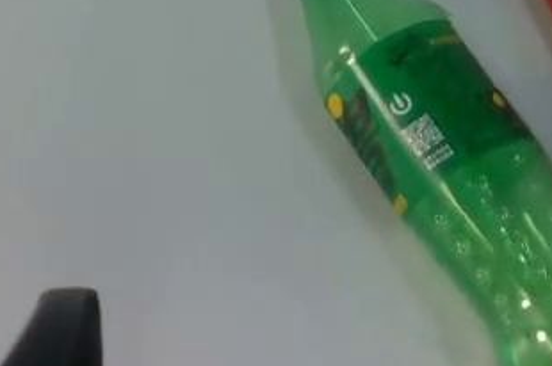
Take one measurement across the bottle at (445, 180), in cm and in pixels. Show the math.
Physical size ≈ 5.7 cm
Opposite edges: (401, 213), (523, 122)
Size in the image = √((523 - 401)² + (213 - 122)²) = 152 px
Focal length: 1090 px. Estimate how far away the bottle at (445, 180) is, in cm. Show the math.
Distance from the camera = focal length × physical size / size in the image = 1090 × 5.7 / 152 = 40.9 cm
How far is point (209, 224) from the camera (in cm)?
45.3
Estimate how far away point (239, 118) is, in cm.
47.8
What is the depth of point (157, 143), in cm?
47.3
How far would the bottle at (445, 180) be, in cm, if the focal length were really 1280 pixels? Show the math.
Distance from the camera = focal length × physical size / size in the image = 1280 × 5.7 / 152 = 48.0 cm
